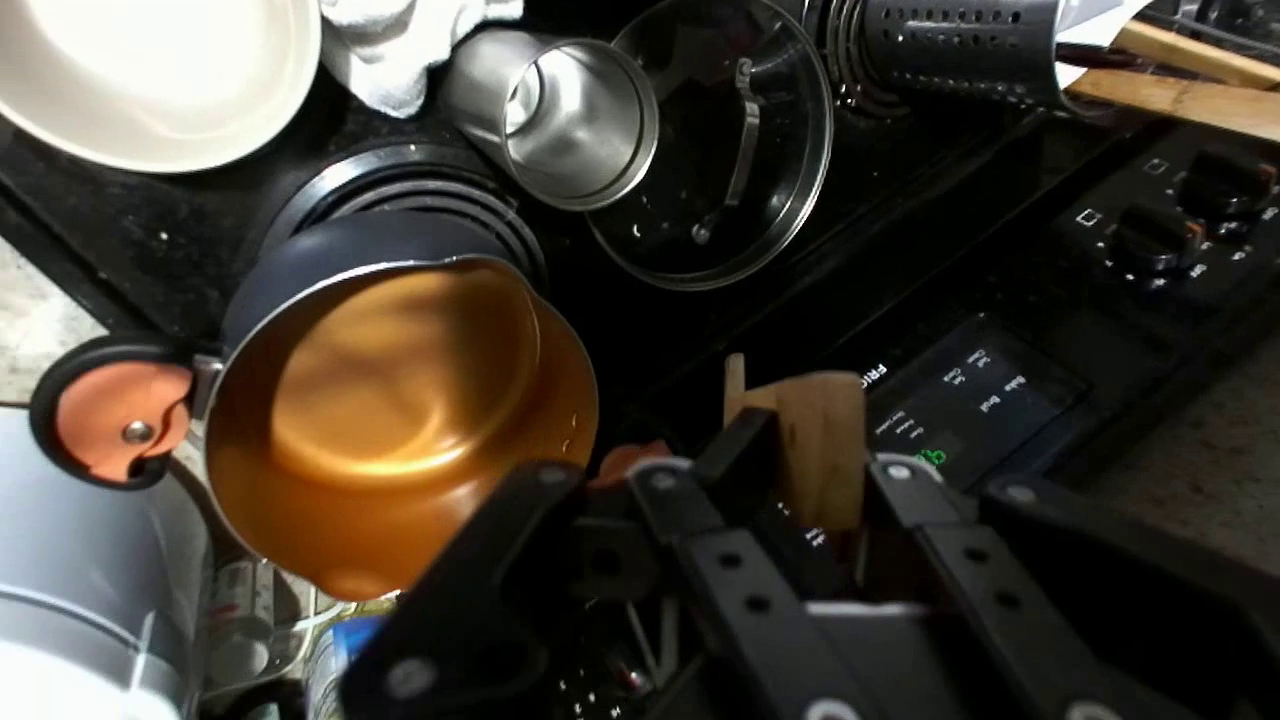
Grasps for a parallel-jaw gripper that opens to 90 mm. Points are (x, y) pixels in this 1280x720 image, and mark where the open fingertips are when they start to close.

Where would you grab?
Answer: [[673, 220], [750, 188]]

